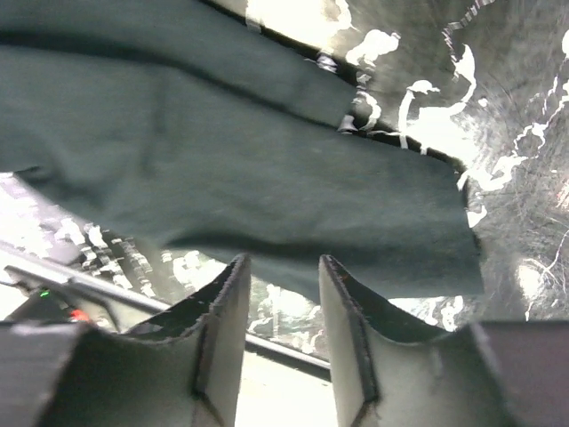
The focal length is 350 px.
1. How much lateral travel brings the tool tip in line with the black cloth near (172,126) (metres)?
Left: 0.068 metres.
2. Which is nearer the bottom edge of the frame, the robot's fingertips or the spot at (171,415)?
The spot at (171,415).
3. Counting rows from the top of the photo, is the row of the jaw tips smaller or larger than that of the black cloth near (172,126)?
Larger.
